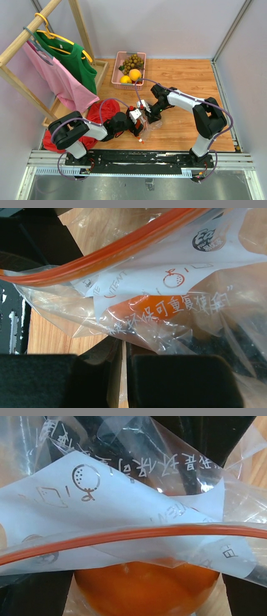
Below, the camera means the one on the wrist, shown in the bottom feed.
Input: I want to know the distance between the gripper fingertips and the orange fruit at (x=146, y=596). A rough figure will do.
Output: Roughly 2 in.
